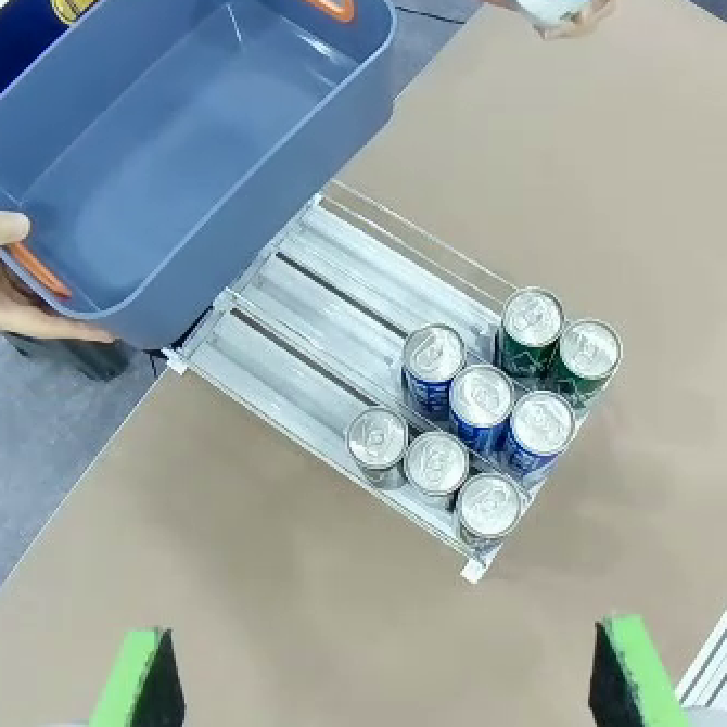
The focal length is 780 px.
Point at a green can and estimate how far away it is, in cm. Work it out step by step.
Location: (530, 322)
Opposite edges: (499, 328), (556, 340)
Span in the image = sqrt((556 - 499)^2 + (340 - 328)^2) = 58 px
Physical span ≈ 4.7 cm
Depth = focal length * physical span / span in the image = 780 * 4.7 / 58 = 63.2 cm
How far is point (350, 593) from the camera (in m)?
0.72
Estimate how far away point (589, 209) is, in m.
0.80
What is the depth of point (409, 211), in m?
0.82
